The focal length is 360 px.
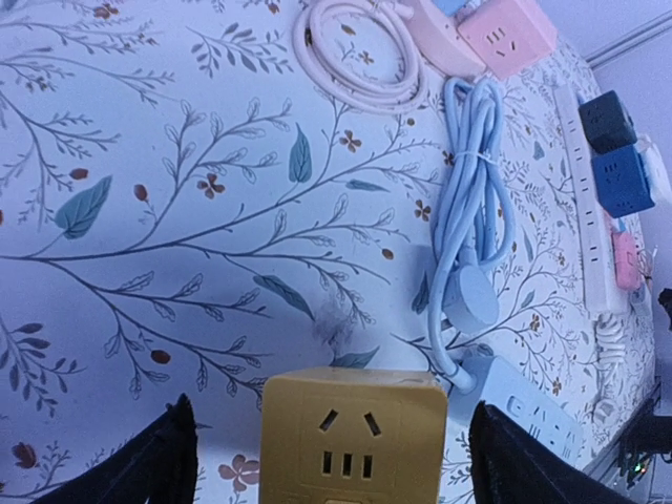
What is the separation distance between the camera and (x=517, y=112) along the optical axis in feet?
1.05

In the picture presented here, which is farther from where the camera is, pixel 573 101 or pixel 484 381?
pixel 573 101

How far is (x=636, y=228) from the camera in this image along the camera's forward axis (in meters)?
0.51

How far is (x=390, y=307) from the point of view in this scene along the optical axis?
19.3 centimetres

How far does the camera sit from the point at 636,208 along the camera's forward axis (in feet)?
1.01

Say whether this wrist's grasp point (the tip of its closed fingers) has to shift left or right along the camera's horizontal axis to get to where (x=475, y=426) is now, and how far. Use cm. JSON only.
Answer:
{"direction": "right", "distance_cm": 4.1}

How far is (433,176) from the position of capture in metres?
0.23

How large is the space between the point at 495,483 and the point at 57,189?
0.19 m

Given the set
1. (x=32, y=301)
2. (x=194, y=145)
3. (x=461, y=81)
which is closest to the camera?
(x=32, y=301)

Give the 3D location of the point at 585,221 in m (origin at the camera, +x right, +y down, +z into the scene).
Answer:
(0.284, -0.029, 0.334)

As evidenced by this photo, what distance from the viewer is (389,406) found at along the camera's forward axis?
0.290 ft

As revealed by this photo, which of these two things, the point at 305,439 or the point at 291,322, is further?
the point at 291,322

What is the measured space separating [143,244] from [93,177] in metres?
0.04

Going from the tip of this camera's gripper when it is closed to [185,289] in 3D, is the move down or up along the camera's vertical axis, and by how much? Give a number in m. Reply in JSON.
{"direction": "up", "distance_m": 0.034}

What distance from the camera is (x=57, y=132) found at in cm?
12.6

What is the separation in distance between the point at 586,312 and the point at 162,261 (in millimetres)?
396

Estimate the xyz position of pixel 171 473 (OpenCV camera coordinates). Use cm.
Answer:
(-4.4, 6.1, 7.7)

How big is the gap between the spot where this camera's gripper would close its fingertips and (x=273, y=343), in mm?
70

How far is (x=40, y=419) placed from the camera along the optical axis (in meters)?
0.10

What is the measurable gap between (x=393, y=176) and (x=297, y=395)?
0.506ft

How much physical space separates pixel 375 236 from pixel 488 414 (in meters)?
0.13

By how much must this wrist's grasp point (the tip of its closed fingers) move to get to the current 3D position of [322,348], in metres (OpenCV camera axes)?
(-0.005, -0.003, 0.076)

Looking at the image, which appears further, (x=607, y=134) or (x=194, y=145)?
(x=607, y=134)

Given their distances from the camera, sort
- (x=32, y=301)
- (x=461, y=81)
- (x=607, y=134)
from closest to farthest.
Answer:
(x=32, y=301) < (x=461, y=81) < (x=607, y=134)

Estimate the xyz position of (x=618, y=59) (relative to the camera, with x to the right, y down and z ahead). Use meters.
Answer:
(0.670, -0.440, 0.572)

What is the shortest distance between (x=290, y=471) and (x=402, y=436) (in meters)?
0.03

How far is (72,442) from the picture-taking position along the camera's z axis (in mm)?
105
